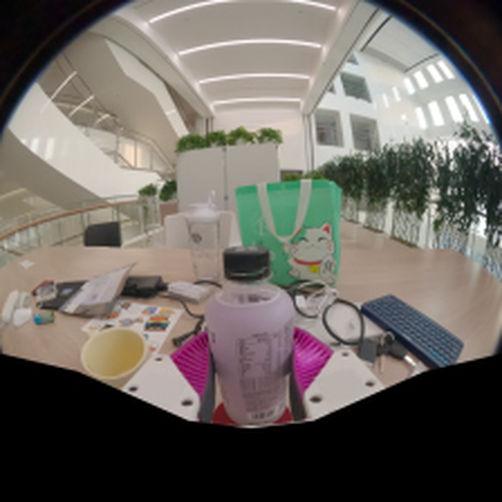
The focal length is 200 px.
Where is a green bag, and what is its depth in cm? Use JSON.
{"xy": [292, 225], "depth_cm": 44.6}
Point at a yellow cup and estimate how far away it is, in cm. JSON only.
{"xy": [110, 352], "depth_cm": 17.3}
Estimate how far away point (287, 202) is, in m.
0.439
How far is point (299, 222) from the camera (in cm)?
44.0
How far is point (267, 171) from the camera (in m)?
2.604
